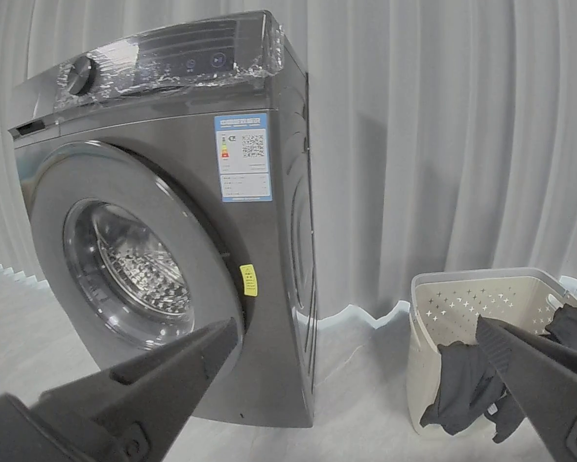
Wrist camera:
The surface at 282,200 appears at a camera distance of 0.348m.
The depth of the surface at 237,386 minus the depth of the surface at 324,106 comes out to -0.127m.
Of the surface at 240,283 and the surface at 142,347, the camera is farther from the surface at 142,347.
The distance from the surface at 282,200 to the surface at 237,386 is 0.422m.
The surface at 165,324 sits 0.538m from the camera.
